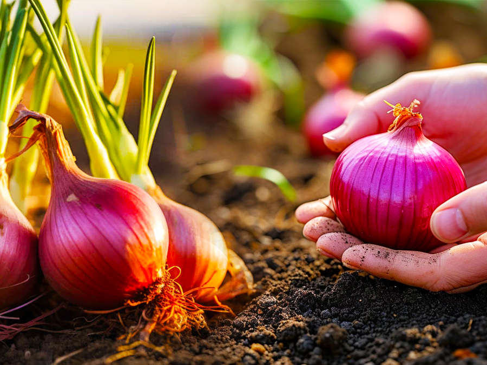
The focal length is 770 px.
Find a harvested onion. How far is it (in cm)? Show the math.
Position in the image: (105, 241)
Edges: (18, 118), (171, 330)
Span in the image = √((171 − 18)² + (330 − 118)²) = 261 px
Actual span ≈ 13.0 cm
Distance from the camera = focal length × actual span / span in the image = 770 × 13.0 / 261 = 38.4 cm
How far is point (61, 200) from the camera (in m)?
0.383
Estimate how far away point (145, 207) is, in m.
0.383
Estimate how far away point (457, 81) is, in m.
0.480
